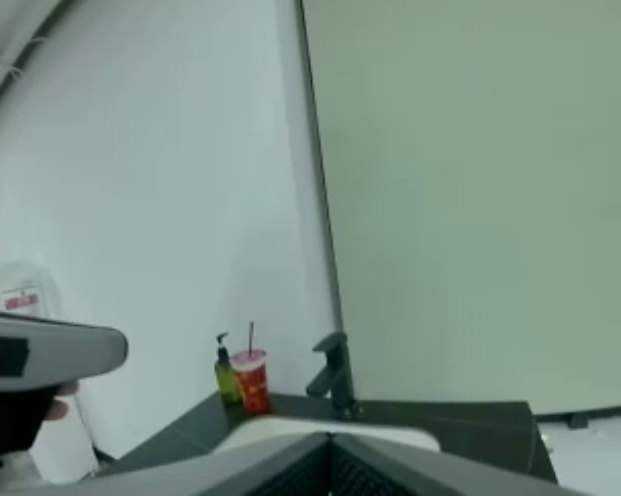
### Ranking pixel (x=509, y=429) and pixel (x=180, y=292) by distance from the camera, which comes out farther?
pixel (x=180, y=292)

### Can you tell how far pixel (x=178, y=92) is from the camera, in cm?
92.2 cm

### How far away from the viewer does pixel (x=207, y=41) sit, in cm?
87.3 cm

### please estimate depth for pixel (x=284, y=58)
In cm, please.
80.4 cm

